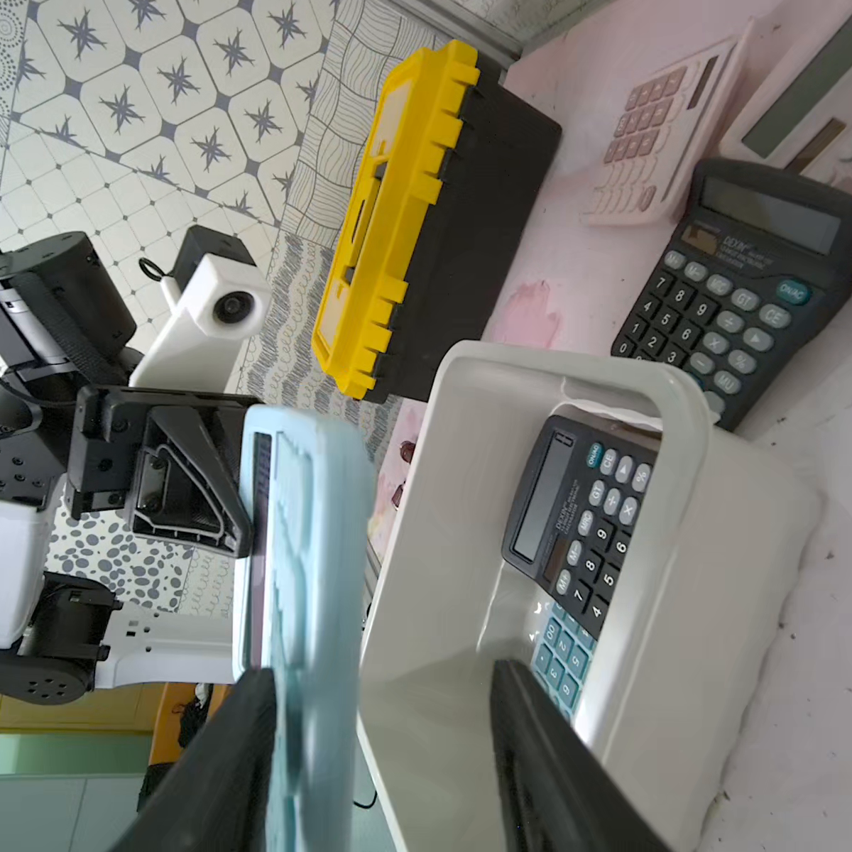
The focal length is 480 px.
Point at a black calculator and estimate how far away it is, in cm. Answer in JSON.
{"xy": [750, 282], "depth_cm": 28.8}
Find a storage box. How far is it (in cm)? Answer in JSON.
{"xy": [732, 512], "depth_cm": 20.9}
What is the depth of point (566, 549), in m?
0.344
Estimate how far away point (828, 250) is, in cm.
24.8
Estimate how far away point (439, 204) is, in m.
0.501
